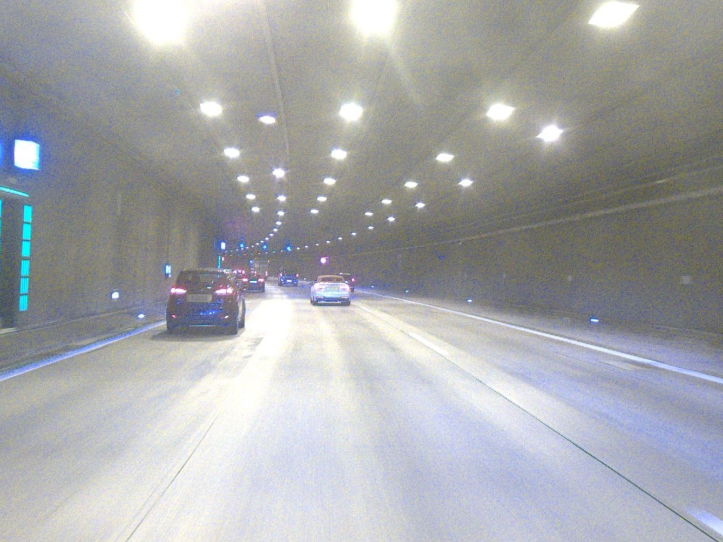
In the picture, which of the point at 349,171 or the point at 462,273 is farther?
the point at 462,273

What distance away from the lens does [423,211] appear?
4918cm

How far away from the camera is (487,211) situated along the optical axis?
47147 millimetres

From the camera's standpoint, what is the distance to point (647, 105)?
58.6 feet

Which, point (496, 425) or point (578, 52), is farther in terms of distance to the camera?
point (578, 52)

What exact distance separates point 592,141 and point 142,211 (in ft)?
53.0

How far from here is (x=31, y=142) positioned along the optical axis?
18.2 m

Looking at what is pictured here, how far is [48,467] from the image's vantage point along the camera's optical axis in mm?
6809

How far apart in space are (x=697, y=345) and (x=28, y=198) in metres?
15.1

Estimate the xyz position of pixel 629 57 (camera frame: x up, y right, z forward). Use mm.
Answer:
(3320, 4371, 14258)

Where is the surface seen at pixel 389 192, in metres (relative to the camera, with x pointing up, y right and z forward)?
(3.37, 1.26, 39.55)

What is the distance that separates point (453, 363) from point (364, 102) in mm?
6438

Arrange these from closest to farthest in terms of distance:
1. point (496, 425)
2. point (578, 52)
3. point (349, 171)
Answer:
point (496, 425) < point (578, 52) < point (349, 171)

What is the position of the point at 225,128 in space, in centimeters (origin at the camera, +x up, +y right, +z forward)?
(365, -365, 2333)

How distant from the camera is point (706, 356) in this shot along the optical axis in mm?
17217

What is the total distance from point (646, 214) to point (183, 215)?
23417 millimetres

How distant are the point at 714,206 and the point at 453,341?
7.71 m

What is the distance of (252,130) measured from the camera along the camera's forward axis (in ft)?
77.4

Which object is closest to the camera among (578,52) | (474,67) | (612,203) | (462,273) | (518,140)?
(578,52)

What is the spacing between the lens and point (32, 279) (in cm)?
1865

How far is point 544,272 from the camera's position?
122ft

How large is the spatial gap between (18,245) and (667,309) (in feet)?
56.5

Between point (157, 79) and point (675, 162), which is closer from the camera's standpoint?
point (157, 79)
